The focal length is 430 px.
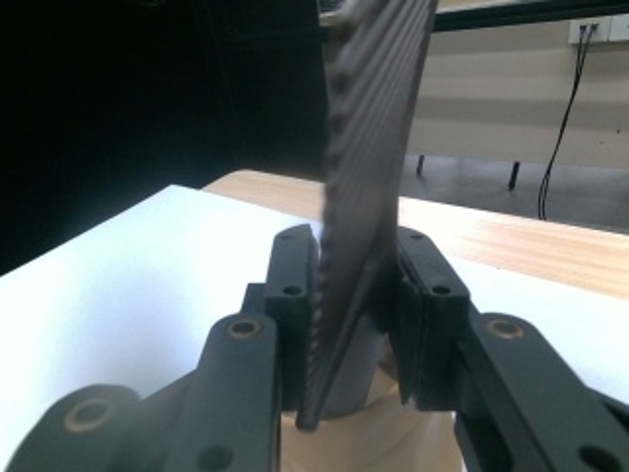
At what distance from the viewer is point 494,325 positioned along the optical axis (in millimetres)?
73

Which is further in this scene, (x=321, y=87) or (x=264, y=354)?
(x=321, y=87)

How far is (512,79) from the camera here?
3.980 feet

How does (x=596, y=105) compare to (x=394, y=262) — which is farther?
(x=596, y=105)

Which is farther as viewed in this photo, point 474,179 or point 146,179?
point 474,179

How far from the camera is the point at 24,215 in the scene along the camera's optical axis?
1.127 meters

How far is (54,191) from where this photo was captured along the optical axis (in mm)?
1172

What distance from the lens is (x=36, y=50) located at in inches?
42.81

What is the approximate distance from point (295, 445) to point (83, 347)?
243 mm

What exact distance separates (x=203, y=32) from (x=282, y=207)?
1094 millimetres

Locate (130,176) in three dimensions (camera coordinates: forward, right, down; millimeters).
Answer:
(1329, -576, -188)

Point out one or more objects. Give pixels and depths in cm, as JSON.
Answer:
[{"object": "cup", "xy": [376, 437], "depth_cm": 12.3}]

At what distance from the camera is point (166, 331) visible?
290mm

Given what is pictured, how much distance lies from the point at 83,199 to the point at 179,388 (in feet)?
4.416

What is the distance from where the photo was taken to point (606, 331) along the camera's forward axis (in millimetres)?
221

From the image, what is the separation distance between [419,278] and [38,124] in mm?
1320

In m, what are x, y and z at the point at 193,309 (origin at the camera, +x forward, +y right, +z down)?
(0.303, -0.086, 0.052)

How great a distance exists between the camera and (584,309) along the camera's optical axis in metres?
0.237
